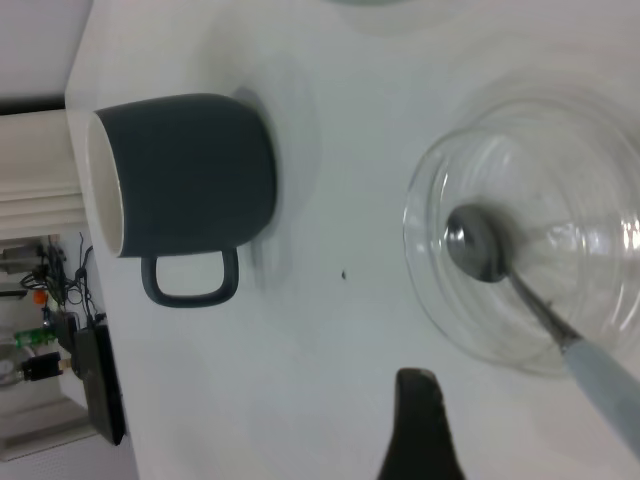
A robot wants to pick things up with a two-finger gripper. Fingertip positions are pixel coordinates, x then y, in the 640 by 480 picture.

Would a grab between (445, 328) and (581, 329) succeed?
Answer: No

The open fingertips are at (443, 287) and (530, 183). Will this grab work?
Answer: Yes

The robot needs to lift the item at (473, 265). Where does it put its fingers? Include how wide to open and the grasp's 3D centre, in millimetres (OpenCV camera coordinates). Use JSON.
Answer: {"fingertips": [[472, 293], [489, 179]], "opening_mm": 44, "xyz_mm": [59, -2, 217]}

